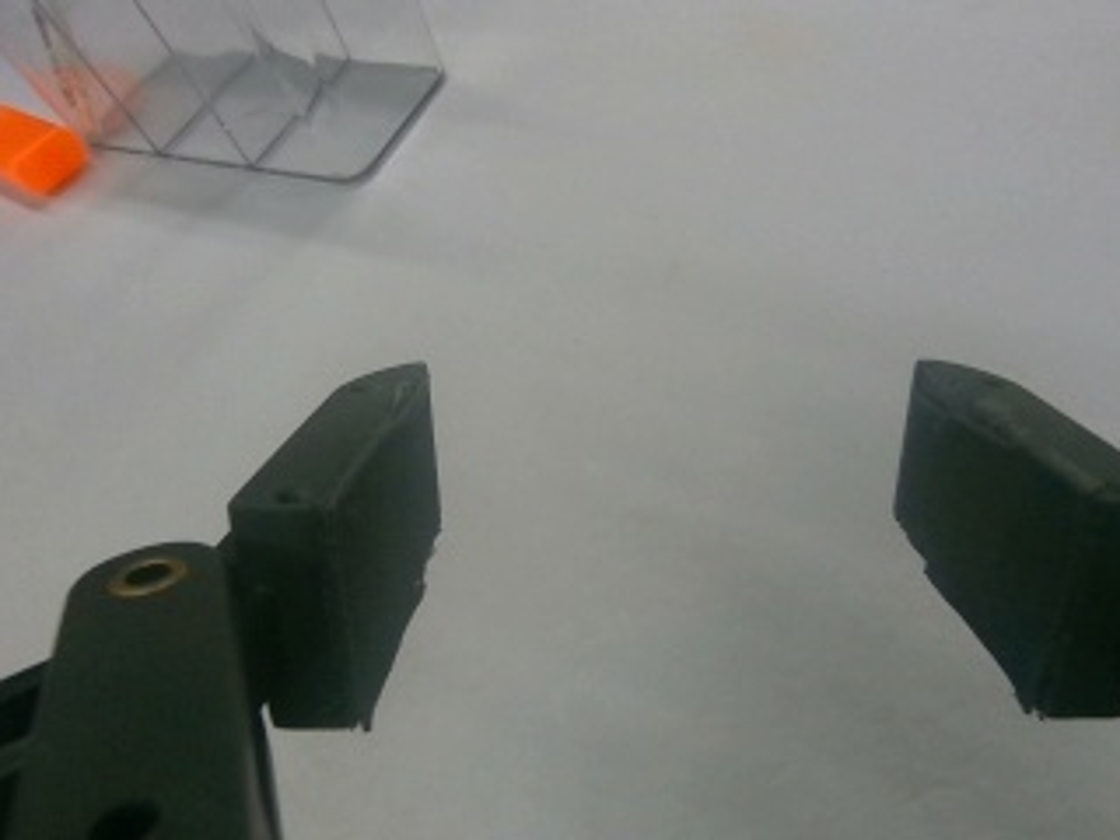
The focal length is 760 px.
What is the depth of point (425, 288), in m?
0.202
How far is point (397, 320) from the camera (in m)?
0.197
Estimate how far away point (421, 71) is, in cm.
24.6
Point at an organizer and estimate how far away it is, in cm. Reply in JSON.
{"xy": [225, 89], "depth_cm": 21.7}
